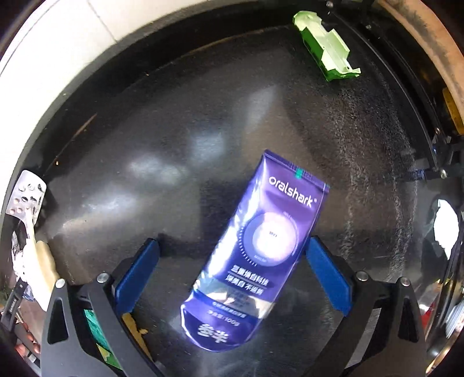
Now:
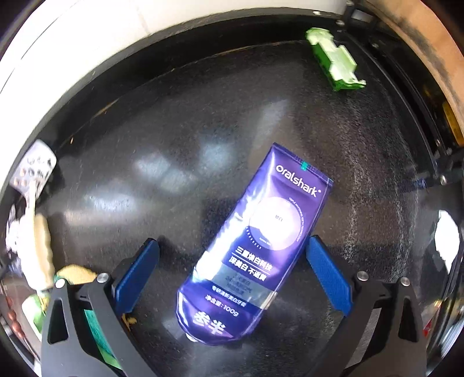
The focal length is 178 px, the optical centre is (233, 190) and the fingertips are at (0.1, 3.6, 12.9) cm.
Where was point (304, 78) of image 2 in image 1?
[292, 68]
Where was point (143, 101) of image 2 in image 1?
[119, 114]
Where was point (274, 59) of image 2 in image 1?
[258, 50]
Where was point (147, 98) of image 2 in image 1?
[123, 111]
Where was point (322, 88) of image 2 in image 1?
[313, 78]
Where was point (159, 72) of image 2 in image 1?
[132, 80]
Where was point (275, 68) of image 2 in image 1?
[259, 60]
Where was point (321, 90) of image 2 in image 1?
[312, 81]
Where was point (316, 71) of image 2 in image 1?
[306, 59]
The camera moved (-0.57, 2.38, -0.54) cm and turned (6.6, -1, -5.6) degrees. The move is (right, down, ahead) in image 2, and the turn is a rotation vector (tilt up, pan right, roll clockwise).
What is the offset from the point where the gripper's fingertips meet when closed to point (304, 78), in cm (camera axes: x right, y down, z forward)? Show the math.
Match in image 1: (292, 68)
Lens distortion: too large to triangulate
Depth by eye: about 13.7 cm
Right of the camera: about 6.9 cm
Down from the camera: about -10.9 cm
From the fingertips = (right, down, depth) - fingertips = (6.9, -10.9, 13.7) - (0.1, 3.6, 12.9) = (6.8, -14.5, 0.8) cm
Between the fingers? no
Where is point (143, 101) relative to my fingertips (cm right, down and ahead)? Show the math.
Match in image 1: (119, 114)
Lens distortion: large, but it mostly cancels out here
Corrected for the turn = (119, 114) rotated by (-6.6, 1, 5.6) degrees = (135, 128)
Parallax in y = 128 - 101 = 27 px
Pixels from centre = 128 - 190 = -62 px
Depth = (focal length * move down - pixels from centre * move ahead) / parallax = (178 * 2.38 - (-62) * (-0.54)) / 27 = (423.64 - 33.48) / 27 = 390.16 / 27 = 14.5 cm
Right of the camera: about -9.0 cm
Down from the camera: about -9.0 cm
From the fingertips = (right, down, depth) - fingertips = (-9.0, -9.0, 14.5) - (0.1, 3.6, 12.9) = (-9.1, -12.6, 1.6) cm
Between the fingers? no
